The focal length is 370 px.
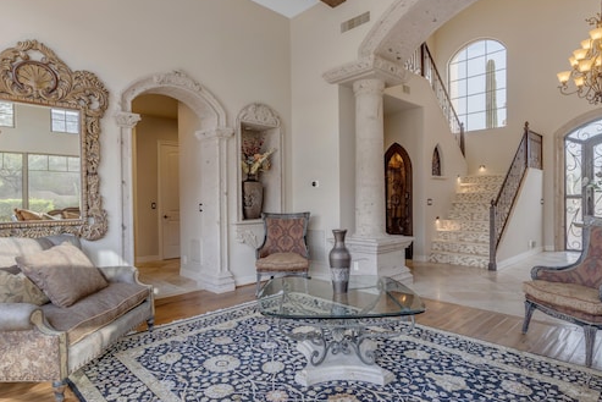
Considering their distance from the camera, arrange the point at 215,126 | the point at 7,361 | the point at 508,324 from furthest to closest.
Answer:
the point at 215,126
the point at 508,324
the point at 7,361

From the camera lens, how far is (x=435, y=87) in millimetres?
8509

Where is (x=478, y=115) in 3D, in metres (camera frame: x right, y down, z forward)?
(4.64, -2.24, 9.77)

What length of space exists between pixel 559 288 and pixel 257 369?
2.61 m

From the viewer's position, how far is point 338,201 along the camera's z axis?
5431mm

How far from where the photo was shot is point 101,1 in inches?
166

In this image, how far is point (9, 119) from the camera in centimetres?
360

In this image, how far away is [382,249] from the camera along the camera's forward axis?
5.15m

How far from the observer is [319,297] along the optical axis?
2.87 m

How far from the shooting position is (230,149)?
5.33 metres

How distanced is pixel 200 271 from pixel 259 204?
1.33 m

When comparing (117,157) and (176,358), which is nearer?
(176,358)

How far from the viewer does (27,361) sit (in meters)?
2.40

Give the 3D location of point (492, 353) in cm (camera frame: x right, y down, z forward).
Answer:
(154, 122, 297)

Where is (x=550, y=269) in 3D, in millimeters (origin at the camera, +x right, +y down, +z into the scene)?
(2368, 651, 3529)

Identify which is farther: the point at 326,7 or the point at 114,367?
the point at 326,7

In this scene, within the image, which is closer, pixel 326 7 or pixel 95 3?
pixel 95 3

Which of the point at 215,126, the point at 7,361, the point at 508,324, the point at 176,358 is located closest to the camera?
the point at 7,361

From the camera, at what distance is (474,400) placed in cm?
229

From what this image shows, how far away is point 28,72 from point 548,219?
9730mm

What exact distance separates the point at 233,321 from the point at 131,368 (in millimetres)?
1161

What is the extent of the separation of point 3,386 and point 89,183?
81.8 inches

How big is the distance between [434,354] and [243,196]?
3486mm
